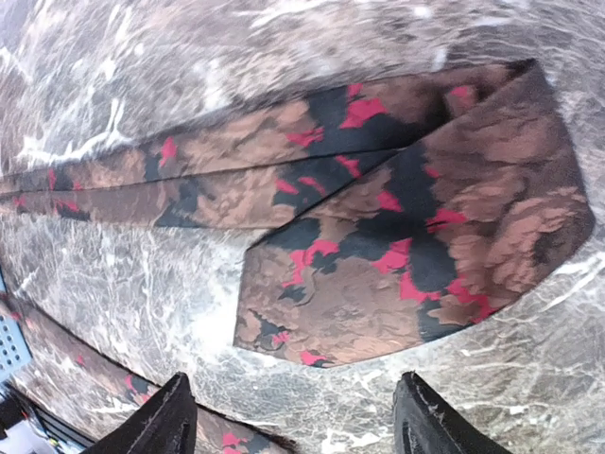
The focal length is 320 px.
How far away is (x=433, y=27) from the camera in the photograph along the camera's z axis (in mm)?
118

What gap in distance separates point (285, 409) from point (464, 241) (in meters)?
0.152

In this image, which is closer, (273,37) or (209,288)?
(273,37)

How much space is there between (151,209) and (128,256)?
4.5cm

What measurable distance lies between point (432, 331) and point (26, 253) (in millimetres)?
379

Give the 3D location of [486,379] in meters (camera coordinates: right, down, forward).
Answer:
(0.104, 0.082, 0.141)

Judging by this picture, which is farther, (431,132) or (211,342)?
(211,342)

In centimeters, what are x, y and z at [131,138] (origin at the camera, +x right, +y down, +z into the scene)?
(-10.4, -5.7, 18.5)

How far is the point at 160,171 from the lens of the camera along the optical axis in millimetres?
181

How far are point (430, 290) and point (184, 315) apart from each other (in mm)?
151

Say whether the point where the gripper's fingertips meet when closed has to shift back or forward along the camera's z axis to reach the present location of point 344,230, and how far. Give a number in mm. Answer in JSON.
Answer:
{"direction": "forward", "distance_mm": 44}

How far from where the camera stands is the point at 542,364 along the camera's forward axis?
0.128 m

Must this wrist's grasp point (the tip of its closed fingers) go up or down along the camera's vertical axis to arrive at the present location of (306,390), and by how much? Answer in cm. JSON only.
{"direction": "down", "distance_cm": 4.6}

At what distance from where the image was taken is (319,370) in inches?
6.79

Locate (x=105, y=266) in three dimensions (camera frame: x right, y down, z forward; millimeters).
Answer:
(-143, 29, 217)

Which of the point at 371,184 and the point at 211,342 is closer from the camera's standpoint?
the point at 371,184

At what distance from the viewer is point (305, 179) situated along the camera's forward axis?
0.145 meters

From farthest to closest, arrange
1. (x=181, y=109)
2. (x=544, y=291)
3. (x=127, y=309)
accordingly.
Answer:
(x=127, y=309) > (x=181, y=109) > (x=544, y=291)

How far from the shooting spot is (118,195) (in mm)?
198

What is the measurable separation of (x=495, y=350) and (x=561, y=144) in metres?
0.105

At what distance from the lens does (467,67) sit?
11.5 cm

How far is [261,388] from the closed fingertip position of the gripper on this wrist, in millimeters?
110

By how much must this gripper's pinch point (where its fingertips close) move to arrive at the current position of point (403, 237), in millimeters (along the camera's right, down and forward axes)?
(43, -48, 29)

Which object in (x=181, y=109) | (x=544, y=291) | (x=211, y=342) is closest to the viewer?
(x=544, y=291)

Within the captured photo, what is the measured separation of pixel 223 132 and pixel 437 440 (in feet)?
0.510

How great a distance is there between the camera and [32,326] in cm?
30.4

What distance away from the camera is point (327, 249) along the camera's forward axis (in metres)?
0.144
